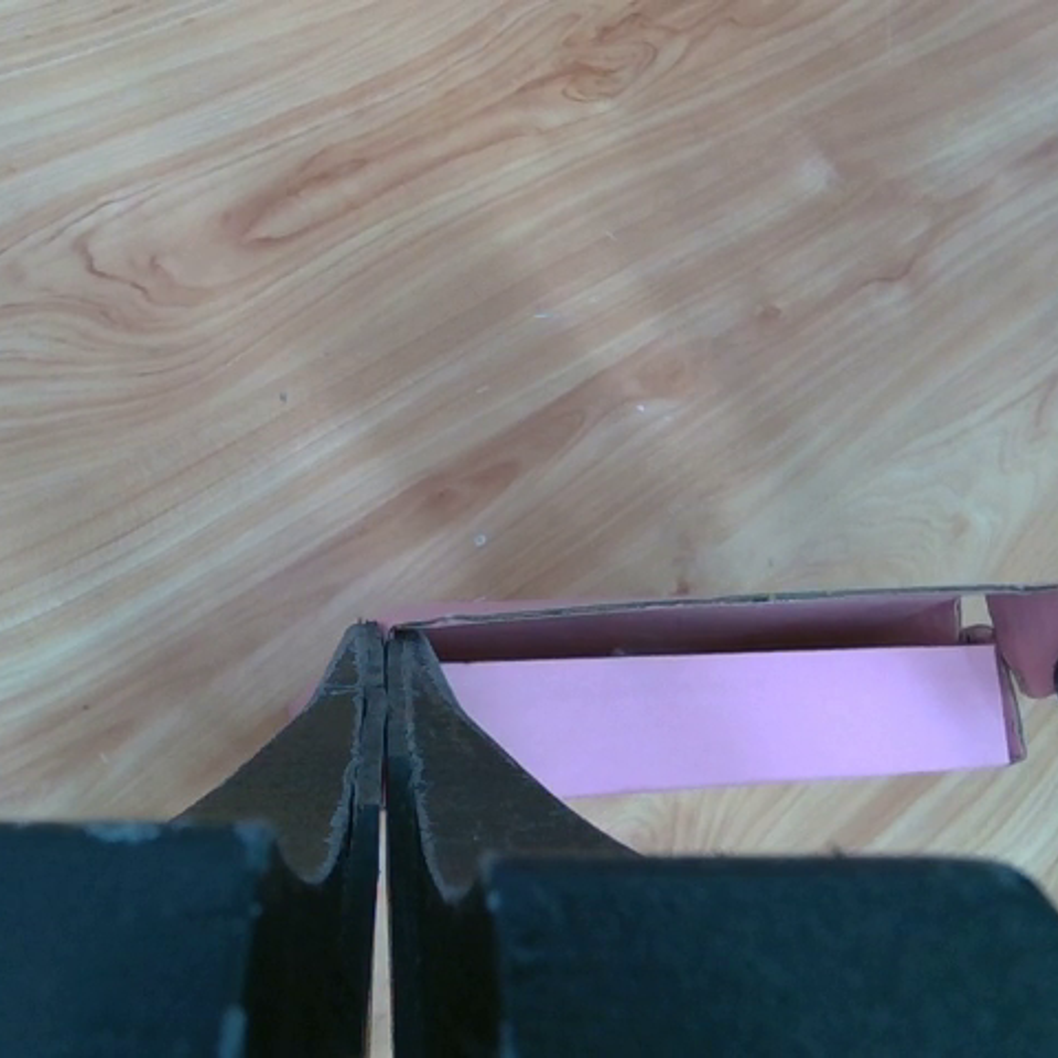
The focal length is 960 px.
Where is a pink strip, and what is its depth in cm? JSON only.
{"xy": [620, 726], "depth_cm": 15.7}
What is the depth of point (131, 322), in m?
0.249
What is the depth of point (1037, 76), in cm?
38.6
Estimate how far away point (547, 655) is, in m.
0.164
